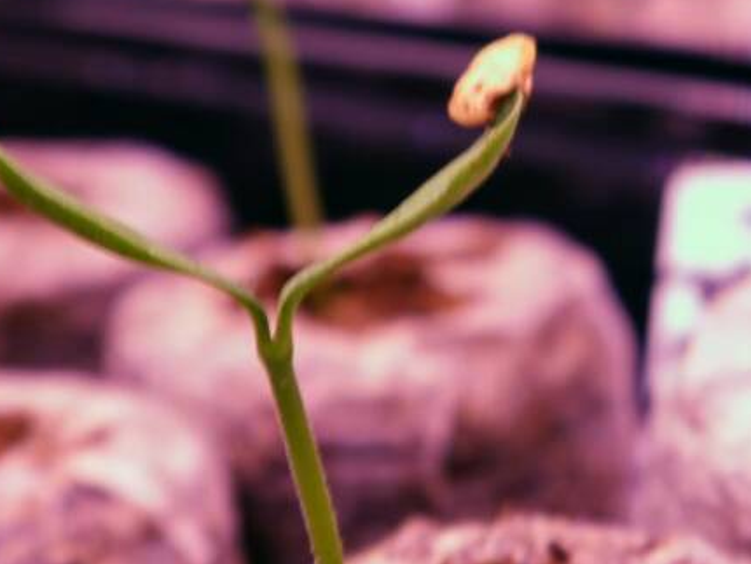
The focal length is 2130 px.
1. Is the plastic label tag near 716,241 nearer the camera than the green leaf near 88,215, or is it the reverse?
green leaf
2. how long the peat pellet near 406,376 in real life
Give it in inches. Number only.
1.5
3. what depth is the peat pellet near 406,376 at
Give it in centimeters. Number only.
15.2
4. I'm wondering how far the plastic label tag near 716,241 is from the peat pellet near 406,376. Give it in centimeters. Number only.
2.4
